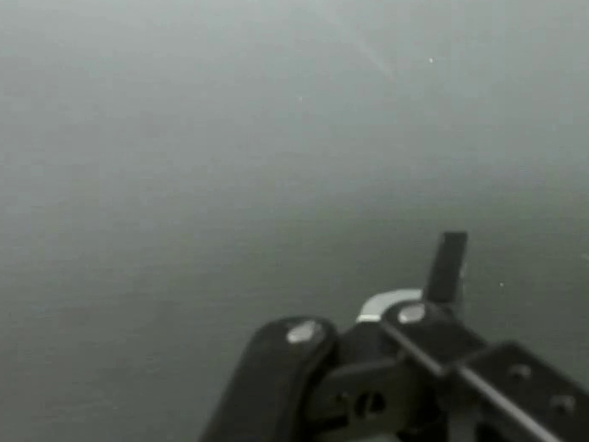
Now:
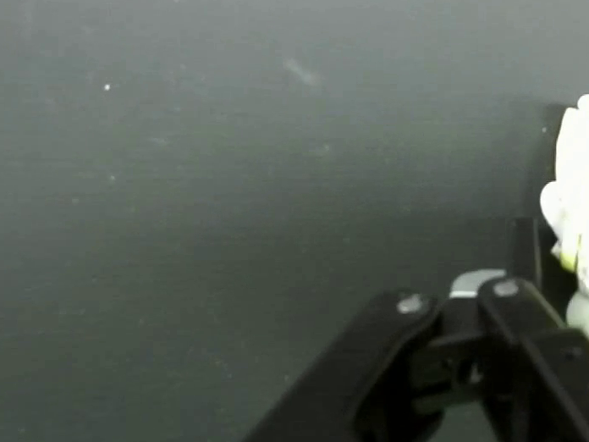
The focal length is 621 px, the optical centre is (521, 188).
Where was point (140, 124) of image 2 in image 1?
[520, 297]
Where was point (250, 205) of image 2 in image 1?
[574, 323]
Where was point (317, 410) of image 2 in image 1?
on the gripper
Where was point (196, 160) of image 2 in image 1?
[547, 308]
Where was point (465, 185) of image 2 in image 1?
out of view
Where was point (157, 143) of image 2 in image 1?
[529, 304]
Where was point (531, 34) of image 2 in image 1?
out of view
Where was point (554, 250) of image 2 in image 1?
out of view
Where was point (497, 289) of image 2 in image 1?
on the gripper
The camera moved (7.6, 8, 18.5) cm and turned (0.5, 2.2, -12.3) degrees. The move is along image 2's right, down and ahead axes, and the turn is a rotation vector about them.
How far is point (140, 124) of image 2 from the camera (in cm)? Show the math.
In image 1: (520, 297)
Lens distortion: small
With the camera's turn undone = (520, 297) rotated by (-0.5, -2.2, 12.3) degrees = (472, 297)
Disparity in x = 472 - 140 = 332 px
Pixels from centre = 472 - 521 = -49 px
Depth = (focal length · move right - pixels from centre · move ahead) / disparity = (621 · 7.6 - (-49) · 18.5) / 332 = (4719.6 - (-906.5)) / 332 = 5626.1 / 332 = 16.9 cm
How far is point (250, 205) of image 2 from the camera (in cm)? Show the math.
In image 1: (574, 323)
Lens distortion: small
With the camera's turn undone = (574, 323) rotated by (-0.5, -2.2, 12.3) degrees = (520, 334)
Disparity in x = 520 - 250 = 270 px
Pixels from centre = 520 - 521 = -1 px
Depth = (focal length · move right - pixels from centre · move ahead) / disparity = (621 · 7.6 - (-1) · 18.5) / 270 = (4719.6 - (-18.5)) / 270 = 4738.1 / 270 = 17.5 cm
